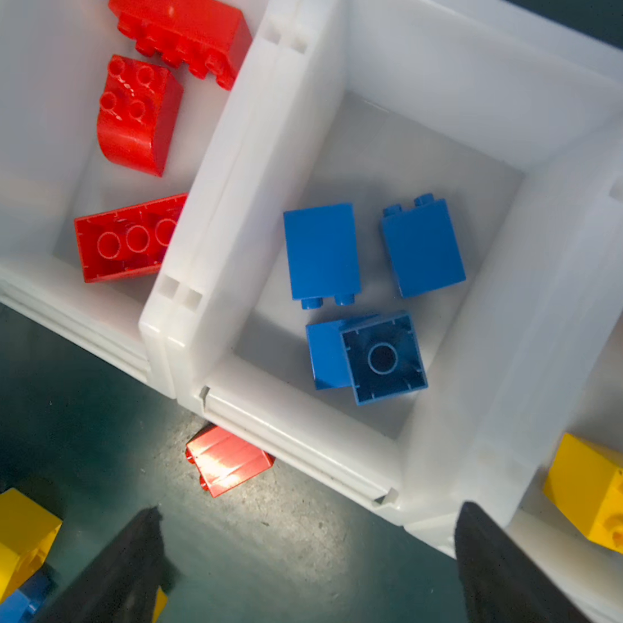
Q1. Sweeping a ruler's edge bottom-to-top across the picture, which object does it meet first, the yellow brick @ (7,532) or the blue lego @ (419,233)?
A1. the yellow brick

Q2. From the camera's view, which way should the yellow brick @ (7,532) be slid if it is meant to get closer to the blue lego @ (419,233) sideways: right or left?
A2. right

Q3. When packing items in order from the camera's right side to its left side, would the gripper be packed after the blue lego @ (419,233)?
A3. yes

